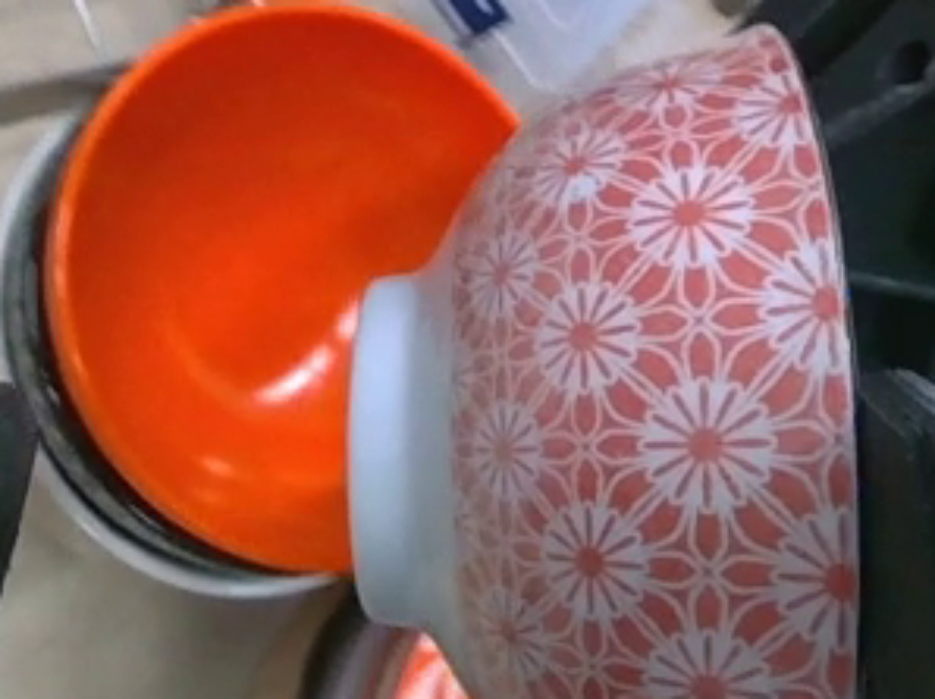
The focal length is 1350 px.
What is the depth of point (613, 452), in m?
0.132
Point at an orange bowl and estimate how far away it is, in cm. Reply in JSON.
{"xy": [283, 148], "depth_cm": 29.5}
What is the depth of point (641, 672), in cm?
13.0
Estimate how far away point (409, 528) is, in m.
0.151
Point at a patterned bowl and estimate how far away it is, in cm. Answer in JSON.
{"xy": [607, 540], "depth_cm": 13.1}
